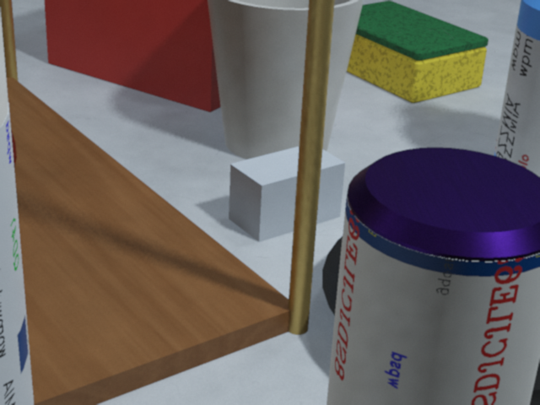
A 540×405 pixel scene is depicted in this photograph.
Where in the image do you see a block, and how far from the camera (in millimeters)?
(275, 191), 462 millimeters

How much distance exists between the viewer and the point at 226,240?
470mm

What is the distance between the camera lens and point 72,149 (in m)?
0.528

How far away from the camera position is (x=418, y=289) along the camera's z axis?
21.6 centimetres

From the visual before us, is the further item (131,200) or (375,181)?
(131,200)

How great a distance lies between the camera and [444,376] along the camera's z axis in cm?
22.5

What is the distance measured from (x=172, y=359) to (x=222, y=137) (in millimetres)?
231

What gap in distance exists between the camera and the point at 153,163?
543 mm

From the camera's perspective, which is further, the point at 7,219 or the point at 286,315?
the point at 286,315

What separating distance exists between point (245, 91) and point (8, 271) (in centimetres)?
31.6

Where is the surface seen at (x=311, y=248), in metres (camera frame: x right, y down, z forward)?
(0.017, 0.018, 0.385)

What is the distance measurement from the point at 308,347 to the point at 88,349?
0.294ft

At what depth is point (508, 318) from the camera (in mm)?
219

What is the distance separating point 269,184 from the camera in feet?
1.503

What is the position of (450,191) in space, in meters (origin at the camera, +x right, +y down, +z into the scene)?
(0.043, -0.003, 0.229)

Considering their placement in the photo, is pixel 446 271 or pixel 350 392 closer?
pixel 446 271

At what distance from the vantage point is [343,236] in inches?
9.33

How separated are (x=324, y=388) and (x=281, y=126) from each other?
197 mm
